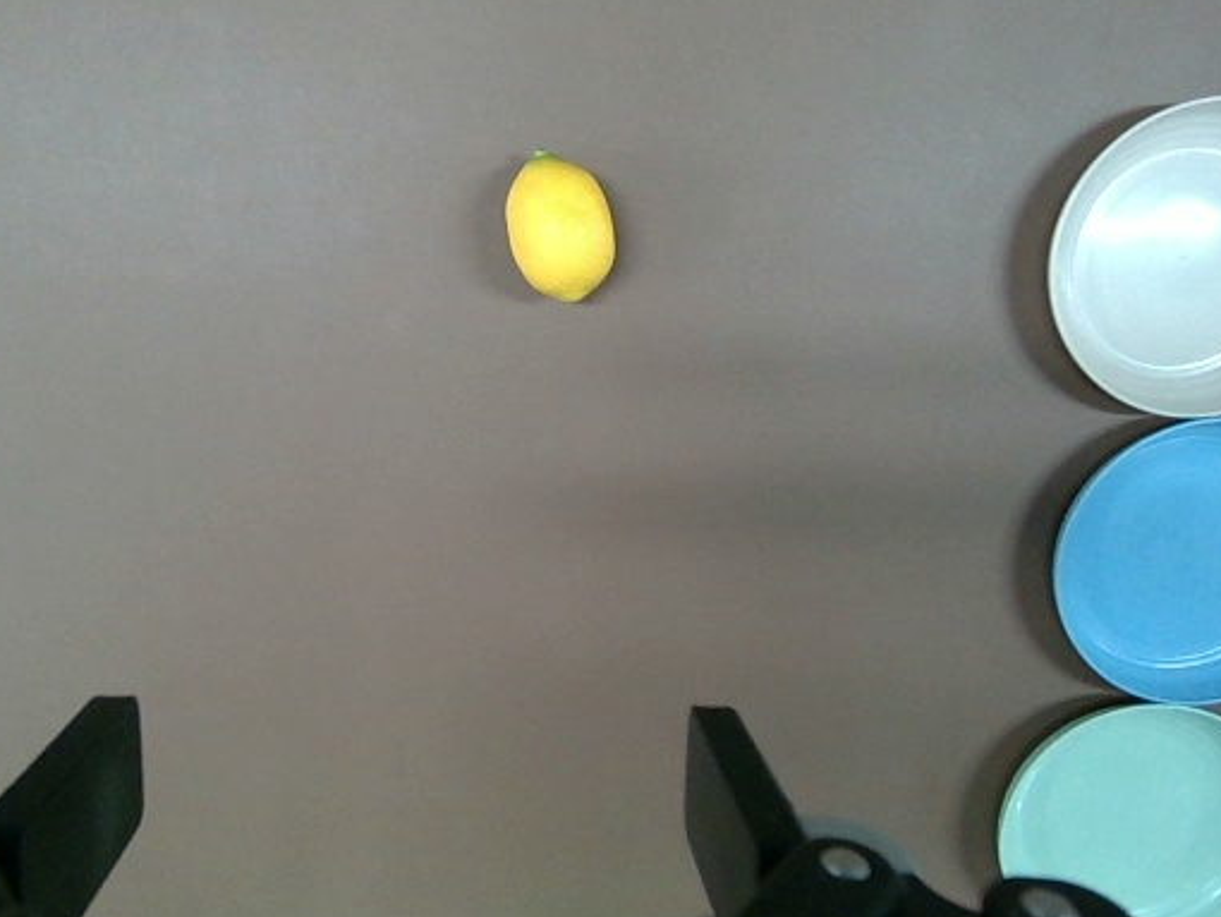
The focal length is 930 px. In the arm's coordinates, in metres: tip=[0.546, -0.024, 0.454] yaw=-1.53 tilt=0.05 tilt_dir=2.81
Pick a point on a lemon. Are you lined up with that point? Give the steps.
Lemon: pixel (554, 209)
Where the gripper would land: (471, 402)
Error right in the image: about 0.051 m
Error up in the image: about 0.121 m
Image right, in the arm's axes = (cos(yaw), sin(yaw)) = (cos(-1.53), sin(-1.53)) = (0.041, -0.999)
Image up, in the arm's axes = (-sin(yaw), cos(yaw)) = (0.999, 0.041)
Move = error right * image right + error up * image up = 0.051 * (0.041, -0.999) + 0.121 * (0.999, 0.041) = (0.123, -0.046) m
New position = tip + move = (0.546, -0.024) + (0.123, -0.046) = (0.669, -0.070) m
Distance to move = sqrt(0.123^2 + (-0.046)^2) = 0.131 m
Lined up (within 0.02 m)? 0.131 >= 0.02, so no
